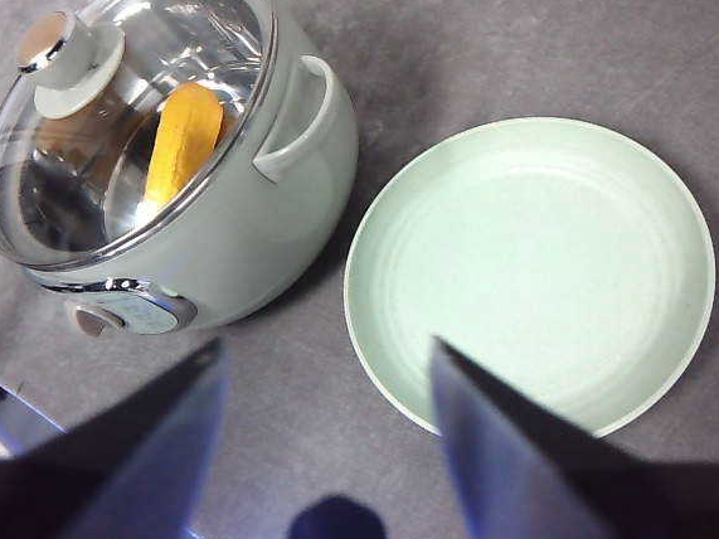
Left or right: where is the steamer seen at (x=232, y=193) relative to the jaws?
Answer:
I'd say left.
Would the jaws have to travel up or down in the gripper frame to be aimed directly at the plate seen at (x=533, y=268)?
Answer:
It's down in the gripper's frame.
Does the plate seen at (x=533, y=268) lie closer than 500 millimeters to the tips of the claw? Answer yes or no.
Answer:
yes
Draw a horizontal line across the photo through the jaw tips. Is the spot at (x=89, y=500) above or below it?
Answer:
The spot at (x=89, y=500) appears below the jaw tips in the photo.
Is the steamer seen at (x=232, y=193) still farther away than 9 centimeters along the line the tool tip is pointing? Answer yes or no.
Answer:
yes
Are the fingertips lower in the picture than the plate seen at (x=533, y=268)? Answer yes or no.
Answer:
Yes.
